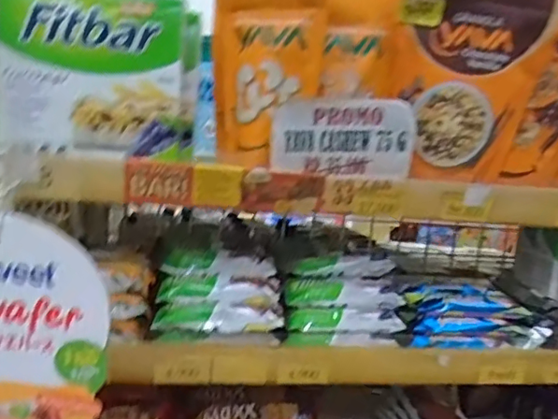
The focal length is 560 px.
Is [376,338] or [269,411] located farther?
[269,411]

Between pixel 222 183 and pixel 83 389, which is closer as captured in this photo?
pixel 83 389

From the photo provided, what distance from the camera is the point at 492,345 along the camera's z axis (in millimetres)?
583

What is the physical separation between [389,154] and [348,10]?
141 mm

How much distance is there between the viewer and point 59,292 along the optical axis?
0.375 meters

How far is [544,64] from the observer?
521 millimetres

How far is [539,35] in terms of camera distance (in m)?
0.498

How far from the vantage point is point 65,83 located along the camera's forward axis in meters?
0.479

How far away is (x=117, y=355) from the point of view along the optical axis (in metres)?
0.504

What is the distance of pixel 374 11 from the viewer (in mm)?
518

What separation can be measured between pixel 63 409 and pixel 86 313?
2.92 inches

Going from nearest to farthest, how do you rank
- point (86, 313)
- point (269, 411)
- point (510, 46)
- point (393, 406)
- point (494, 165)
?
1. point (86, 313)
2. point (510, 46)
3. point (494, 165)
4. point (269, 411)
5. point (393, 406)

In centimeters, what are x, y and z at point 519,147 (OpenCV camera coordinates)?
(23.2, -6.0, 53.7)

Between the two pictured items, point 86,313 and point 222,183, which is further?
point 222,183

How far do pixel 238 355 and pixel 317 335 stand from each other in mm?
81

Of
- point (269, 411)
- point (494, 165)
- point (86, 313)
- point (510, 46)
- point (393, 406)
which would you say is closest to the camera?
point (86, 313)

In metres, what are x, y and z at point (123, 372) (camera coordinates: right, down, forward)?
(-0.143, 0.151, 0.507)

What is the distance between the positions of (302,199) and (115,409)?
13.19 inches

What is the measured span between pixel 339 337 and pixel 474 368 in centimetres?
14.4

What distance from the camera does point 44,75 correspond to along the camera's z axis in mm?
476

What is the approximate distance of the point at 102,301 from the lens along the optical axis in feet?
1.225

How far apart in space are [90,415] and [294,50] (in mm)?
342

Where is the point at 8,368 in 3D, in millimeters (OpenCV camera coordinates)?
(-186, 110, 378)
